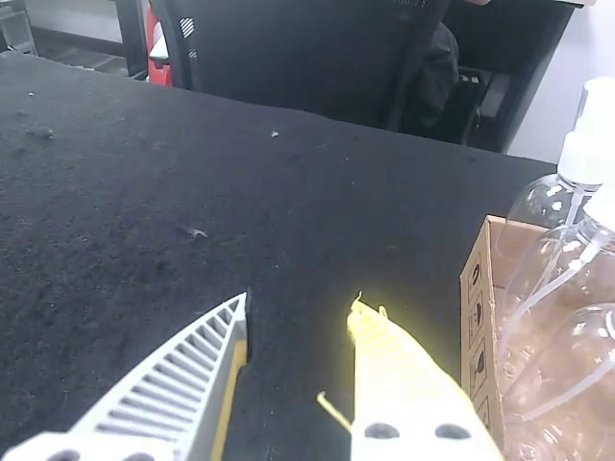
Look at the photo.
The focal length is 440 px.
Q1. Which of the surface at 176,125 and the surface at 294,427 is at the greater distance from the camera?
A1. the surface at 176,125

Q2. Which of the surface at 539,79 and the table @ 288,182 is at the greater distance from the camera?
A2. the surface at 539,79

Q3. Which of the surface at 342,315 and the surface at 341,25 is at the greater distance from the camera?
A3. the surface at 341,25

Q4. Which of the surface at 366,47 and the surface at 60,345 is at the greater distance from the camera?
A4. the surface at 366,47

